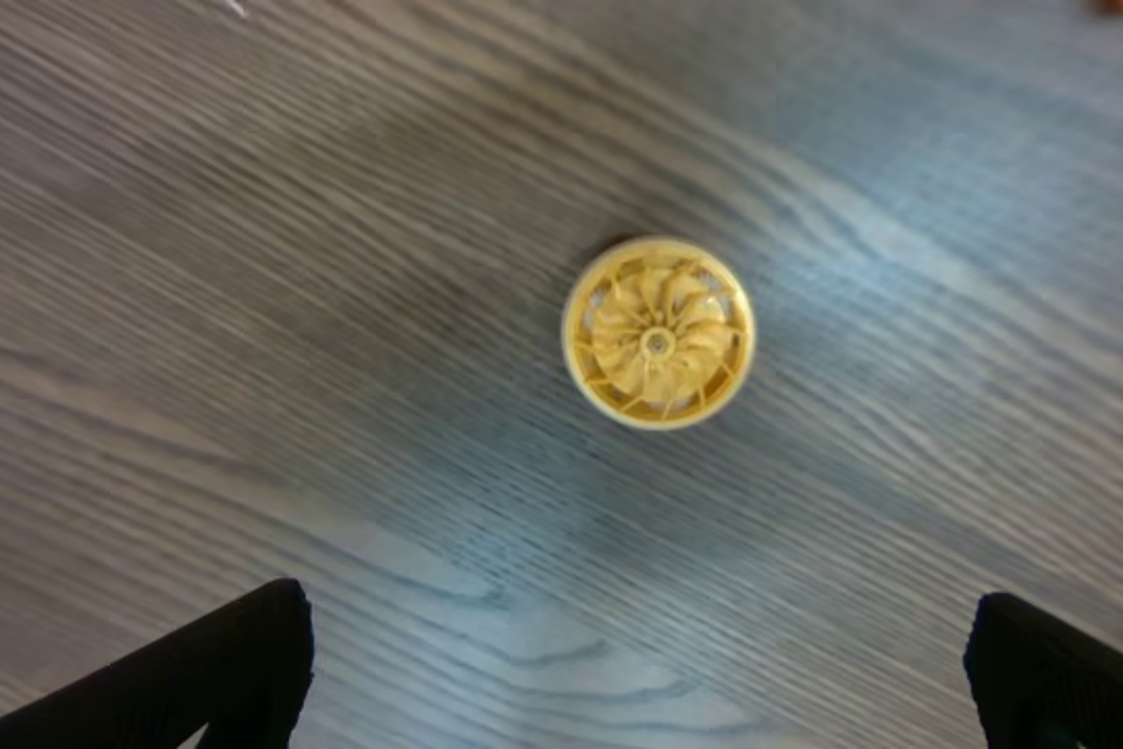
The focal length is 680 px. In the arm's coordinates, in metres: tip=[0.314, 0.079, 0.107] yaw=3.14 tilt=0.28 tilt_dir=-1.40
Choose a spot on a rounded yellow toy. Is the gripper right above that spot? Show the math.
Rounded yellow toy: pixel (658, 313)
Spot straight below the gripper: (657, 441)
Offset right in the image ≈ 0.000 m
Offset up in the image ≈ 0.035 m
Image right, in the arm's axes = (cos(yaw), sin(yaw)) = (cos(3.14), sin(3.14)) = (-1.000, 0.002)
Image up, in the arm's axes = (-sin(yaw), cos(yaw)) = (-0.002, -1.000)
Move = offset right × image right + offset up × image up = 0.000 × (-1.000, 0.002) + 0.035 × (-0.002, -1.000) = (0.000, -0.035) m
Target = tip + move = (0.314, 0.079) + (0.000, -0.035) = (0.314, 0.044) m
Length of the move = √(0.000² + (-0.035)²) = 0.035 m
Lined up (within 0.02 m)? 0.035 ≥ 0.02, so no
